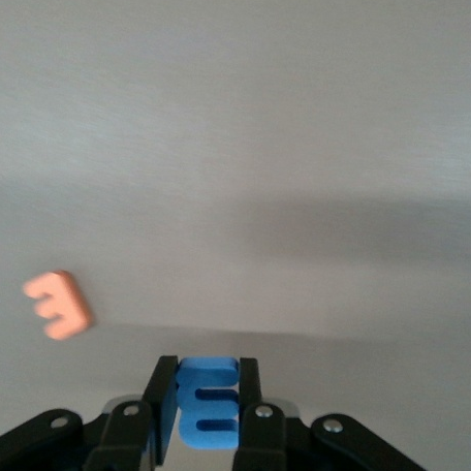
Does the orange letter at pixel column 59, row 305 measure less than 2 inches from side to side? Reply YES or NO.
YES
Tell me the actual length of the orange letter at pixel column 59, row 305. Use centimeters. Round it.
Approximately 3 centimeters.
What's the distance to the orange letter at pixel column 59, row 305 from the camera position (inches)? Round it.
About 8 inches from the camera.
